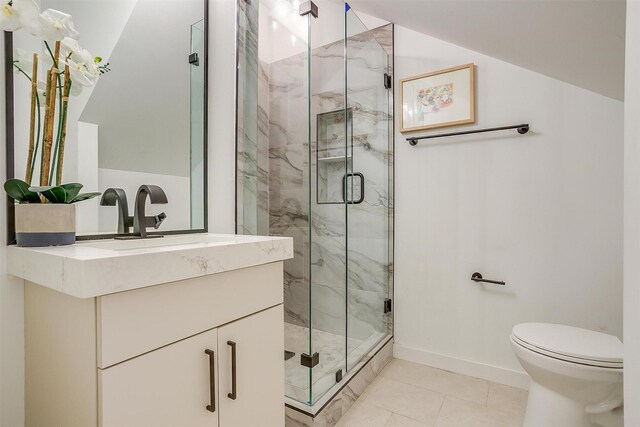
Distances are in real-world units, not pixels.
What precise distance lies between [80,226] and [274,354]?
0.79 m

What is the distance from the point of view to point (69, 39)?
0.96 metres

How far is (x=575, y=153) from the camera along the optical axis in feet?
5.73

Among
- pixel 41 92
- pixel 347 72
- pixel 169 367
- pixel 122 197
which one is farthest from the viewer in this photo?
pixel 347 72

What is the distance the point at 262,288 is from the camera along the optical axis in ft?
3.47

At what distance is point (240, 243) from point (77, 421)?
1.80 ft

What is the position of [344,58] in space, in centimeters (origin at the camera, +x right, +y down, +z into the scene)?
(14, -91, 187)

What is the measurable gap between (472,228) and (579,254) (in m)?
0.55

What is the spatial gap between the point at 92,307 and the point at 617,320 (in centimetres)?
229

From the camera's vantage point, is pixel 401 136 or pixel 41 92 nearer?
pixel 41 92

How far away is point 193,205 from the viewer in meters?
1.45

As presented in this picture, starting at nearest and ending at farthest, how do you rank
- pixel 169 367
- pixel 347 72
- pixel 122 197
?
1. pixel 169 367
2. pixel 122 197
3. pixel 347 72

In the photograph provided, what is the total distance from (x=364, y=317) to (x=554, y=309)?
3.61 ft

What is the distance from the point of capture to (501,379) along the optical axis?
6.35 feet

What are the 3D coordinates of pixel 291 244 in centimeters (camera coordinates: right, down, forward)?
(-10, 11, 117)

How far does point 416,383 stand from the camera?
1.95 m

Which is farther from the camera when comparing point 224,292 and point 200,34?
point 200,34

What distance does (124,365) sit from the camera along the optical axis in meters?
0.70

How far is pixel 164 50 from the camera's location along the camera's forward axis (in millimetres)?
1350

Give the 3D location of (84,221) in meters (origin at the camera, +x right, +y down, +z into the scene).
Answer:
(-0.80, 0.03, 1.09)

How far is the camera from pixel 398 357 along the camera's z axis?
228 centimetres

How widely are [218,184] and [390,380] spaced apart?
1.57 m

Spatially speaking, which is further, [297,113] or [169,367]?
[297,113]
